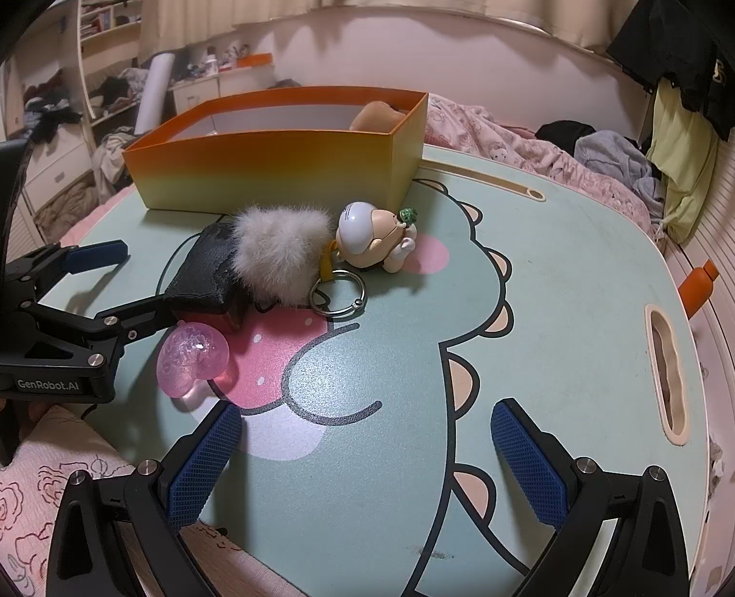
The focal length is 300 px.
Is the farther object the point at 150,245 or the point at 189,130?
the point at 189,130

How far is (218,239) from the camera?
13.3cm

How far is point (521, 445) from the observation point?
3.06 inches

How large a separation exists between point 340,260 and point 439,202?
96 mm

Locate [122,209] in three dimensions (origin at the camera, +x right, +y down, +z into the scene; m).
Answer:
(-0.266, -0.103, 0.230)

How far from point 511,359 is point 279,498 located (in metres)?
0.116

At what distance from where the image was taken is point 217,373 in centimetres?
11.3

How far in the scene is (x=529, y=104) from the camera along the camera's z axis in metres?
0.946

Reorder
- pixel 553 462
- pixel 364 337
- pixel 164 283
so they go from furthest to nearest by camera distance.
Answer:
pixel 164 283 → pixel 364 337 → pixel 553 462

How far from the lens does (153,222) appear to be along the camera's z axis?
0.204 m

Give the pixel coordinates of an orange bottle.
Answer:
(701, 286)

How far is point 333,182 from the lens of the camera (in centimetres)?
16.1

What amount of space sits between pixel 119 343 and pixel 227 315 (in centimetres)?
5.4

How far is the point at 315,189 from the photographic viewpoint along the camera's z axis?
16.7 cm

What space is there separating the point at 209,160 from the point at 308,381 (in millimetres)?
160

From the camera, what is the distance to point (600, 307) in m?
0.147

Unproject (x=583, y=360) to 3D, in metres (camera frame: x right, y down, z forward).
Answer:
(0.115, 0.031, 0.124)

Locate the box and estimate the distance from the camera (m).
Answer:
(280, 169), 0.161 m

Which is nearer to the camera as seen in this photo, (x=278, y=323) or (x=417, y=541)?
(x=417, y=541)

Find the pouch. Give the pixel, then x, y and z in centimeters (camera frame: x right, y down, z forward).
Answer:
[203, 274], at (-7.5, -1.2, 12.1)
